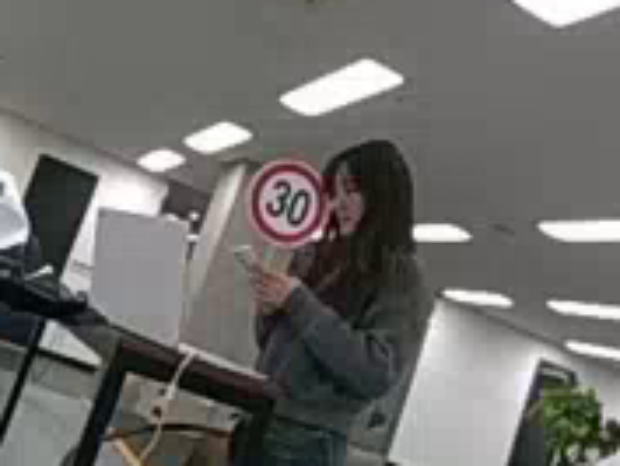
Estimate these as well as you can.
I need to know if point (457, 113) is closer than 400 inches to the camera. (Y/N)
Y

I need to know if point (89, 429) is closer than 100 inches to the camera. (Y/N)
Y

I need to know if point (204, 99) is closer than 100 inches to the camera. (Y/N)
N

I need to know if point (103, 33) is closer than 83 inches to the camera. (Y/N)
N

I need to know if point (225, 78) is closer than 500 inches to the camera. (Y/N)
Y

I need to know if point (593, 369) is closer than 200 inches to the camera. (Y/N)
N

